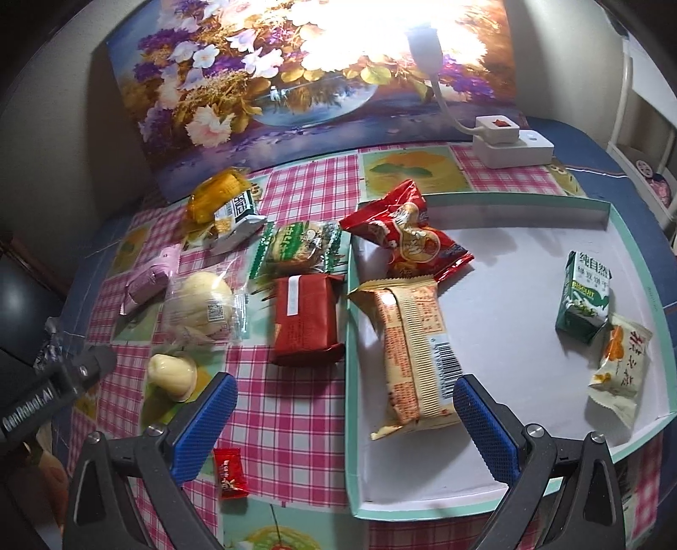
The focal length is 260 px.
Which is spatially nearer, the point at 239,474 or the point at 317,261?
the point at 239,474

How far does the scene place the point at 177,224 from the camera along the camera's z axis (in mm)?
338

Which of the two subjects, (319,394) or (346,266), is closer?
(319,394)

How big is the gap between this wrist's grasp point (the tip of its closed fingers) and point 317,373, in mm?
61

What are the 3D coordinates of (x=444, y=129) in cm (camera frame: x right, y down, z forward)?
(13.4, -22.3, 27.2)

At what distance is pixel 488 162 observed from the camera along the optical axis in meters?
0.241

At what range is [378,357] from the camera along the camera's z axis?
17.7cm

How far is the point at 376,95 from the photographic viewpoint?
0.828 feet

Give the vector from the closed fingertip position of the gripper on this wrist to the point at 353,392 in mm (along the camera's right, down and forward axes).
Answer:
(5, 20, 20)

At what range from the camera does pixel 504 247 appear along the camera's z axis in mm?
193

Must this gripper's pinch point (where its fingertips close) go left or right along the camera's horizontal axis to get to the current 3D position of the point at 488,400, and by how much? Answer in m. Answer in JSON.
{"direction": "right", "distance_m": 0.054}

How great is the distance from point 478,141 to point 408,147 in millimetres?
94

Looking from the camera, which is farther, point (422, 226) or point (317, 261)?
point (317, 261)

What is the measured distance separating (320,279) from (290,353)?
0.058 metres

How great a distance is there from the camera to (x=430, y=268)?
0.611ft

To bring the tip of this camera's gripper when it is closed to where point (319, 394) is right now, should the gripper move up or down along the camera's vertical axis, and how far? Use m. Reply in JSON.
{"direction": "down", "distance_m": 0.032}

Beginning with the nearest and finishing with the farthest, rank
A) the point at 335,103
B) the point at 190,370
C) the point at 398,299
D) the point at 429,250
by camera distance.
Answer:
1. the point at 398,299
2. the point at 429,250
3. the point at 190,370
4. the point at 335,103

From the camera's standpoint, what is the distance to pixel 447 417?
12.4cm

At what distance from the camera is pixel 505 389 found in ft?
0.469

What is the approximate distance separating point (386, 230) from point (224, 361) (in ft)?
0.558

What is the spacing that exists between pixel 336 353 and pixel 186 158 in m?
0.391

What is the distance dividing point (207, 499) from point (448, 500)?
18.7 centimetres

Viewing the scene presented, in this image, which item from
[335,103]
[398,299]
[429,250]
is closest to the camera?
[398,299]

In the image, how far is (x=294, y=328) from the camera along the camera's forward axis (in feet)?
0.581

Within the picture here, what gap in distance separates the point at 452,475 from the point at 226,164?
1.491 ft

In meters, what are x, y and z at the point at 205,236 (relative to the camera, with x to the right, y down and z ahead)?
(-0.180, -0.080, 0.298)

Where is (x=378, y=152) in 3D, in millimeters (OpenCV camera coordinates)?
(47, -190, 299)
